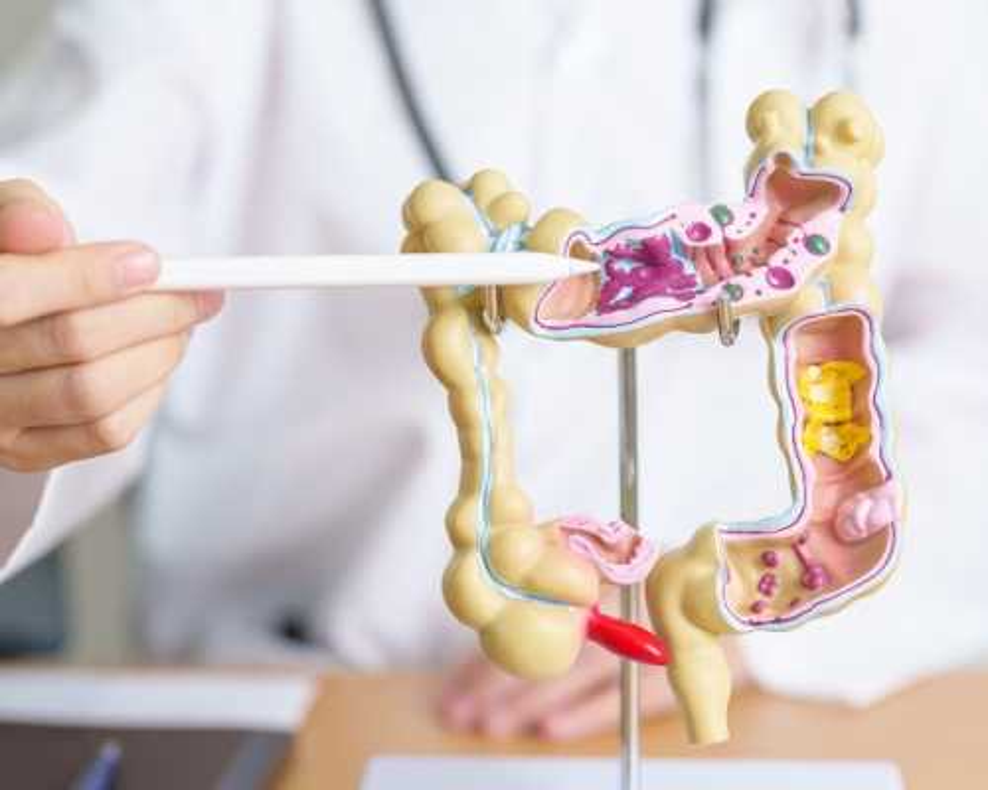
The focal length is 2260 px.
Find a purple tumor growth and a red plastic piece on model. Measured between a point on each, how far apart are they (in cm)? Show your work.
Purple tumor growth: pixel (643, 273), depth ≈ 60.7 cm
Red plastic piece on model: pixel (627, 638), depth ≈ 61.2 cm
Offset in the image plane ≈ 9.9 cm
Depth offset = 61.2 − 60.7 = 0.5 cm
Distance = √(offset in the image plane² + depth offset²) = √(9.9² + 0.5²) = 9.9 cm
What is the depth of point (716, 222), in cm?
60.5
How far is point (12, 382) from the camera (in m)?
0.686
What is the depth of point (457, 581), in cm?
60.0
